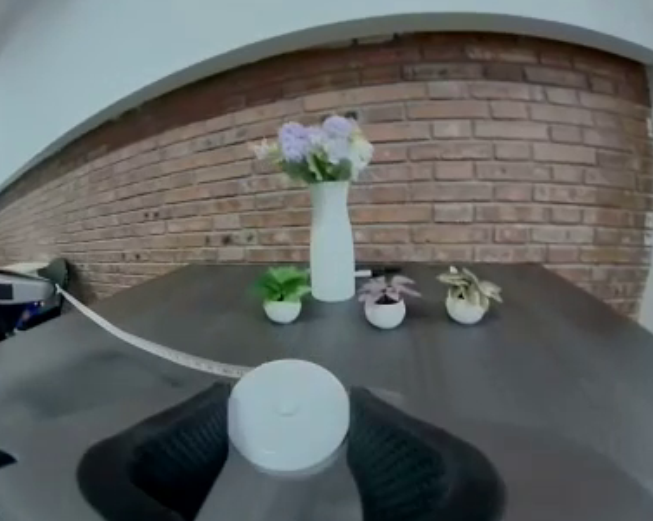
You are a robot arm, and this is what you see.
Need to know if the spot at pixel (212,102) is further from the camera than the tape measure at (290,418). Return JSON. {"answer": true}
Tell me how far it is between the spot at pixel (504,450) and the tape measure at (290,418). Give it in centimetres. Return JSON. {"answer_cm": 21.0}
Quick one: depth of the spot at pixel (345,267), in centimetres? Return JSON. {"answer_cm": 51.5}
